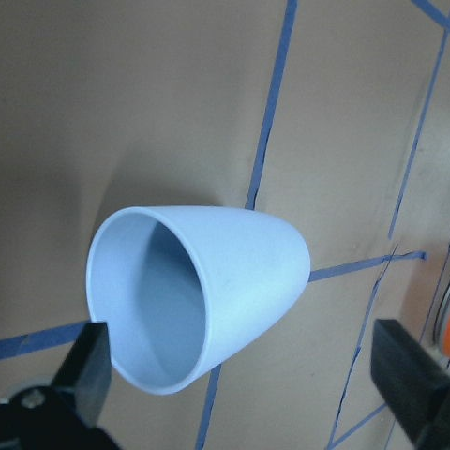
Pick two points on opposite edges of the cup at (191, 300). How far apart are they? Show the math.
Physical size ≈ 11.1 cm
Edge pixels: (87, 300), (295, 300)
Size in pixels = 295 - 87 = 208 px
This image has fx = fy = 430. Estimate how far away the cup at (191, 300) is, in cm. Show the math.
Distance from the camera = focal length * physical size / size in pixels = 430 * 11.1 / 208 = 22.9 cm
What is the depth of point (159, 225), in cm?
22.7
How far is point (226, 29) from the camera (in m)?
0.227
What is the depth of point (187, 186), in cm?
23.7
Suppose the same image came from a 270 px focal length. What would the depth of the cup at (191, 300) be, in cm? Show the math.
Distance from the camera = focal length * physical size / size in pixels = 270 * 11.1 / 208 = 14.4 cm
